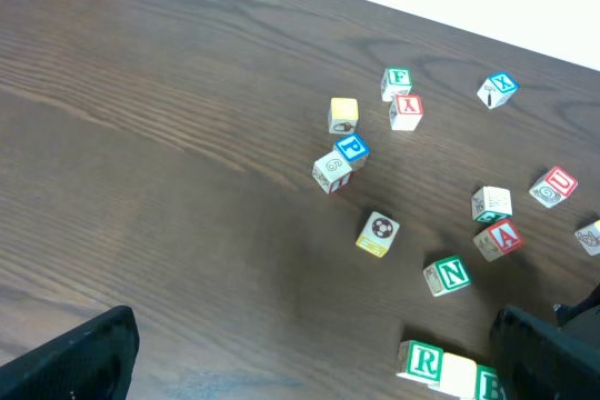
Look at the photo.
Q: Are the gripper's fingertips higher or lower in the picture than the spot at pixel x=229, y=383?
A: Higher.
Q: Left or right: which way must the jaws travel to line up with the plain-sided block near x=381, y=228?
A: Right.
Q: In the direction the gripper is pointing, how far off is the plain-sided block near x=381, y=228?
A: 238 millimeters.
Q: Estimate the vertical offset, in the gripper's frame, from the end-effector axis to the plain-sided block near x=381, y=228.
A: Down 110 millimeters.
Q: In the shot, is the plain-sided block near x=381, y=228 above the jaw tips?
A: Yes.
